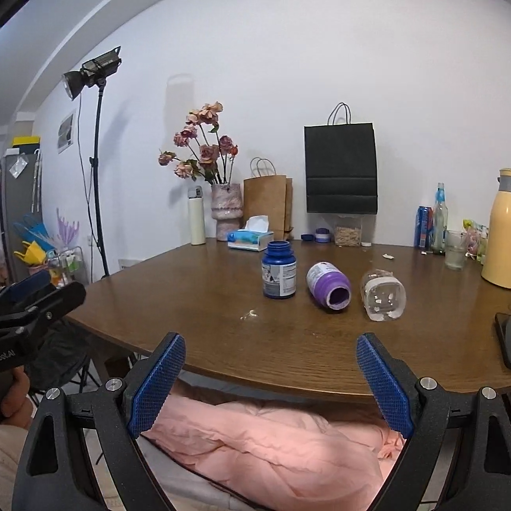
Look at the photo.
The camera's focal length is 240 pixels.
Query: If a robot used the purple jar near x=328, y=286's position as its estimate of where the flower vase is, which way would that estimate be off in the image, left or right?
Result: Right
Query: In a camera frame with z pointing forward, is the z-offset from the purple jar near x=328, y=286 to the flower vase negative or positive?
Result: Positive
Query: If the flower vase and the purple jar near x=328, y=286 got mixed up and traded places, where would the flower vase sit relative to the purple jar near x=328, y=286 afterward, left or right?
Result: Right
Query: Suppose the blue jar near x=279, y=270 and the flower vase were shifted, keeping their distances from the camera, so it looked straight through both. Which would be in front, the flower vase or the blue jar near x=279, y=270?
Result: The blue jar
